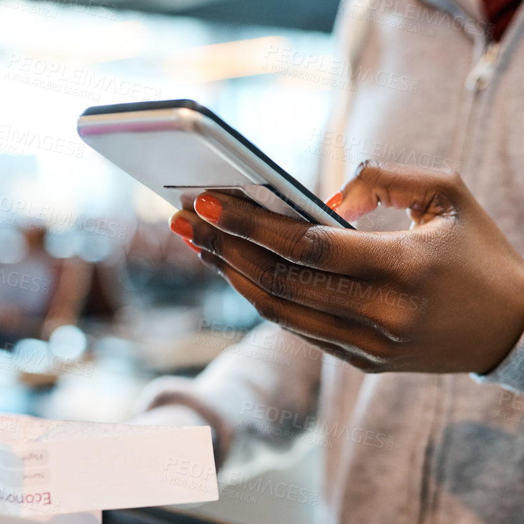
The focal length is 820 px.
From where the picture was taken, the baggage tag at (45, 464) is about 15.5 inches away.
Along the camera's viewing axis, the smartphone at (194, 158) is 14.7 inches out.
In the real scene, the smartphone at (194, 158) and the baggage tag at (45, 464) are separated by 6.3 inches, point to point.
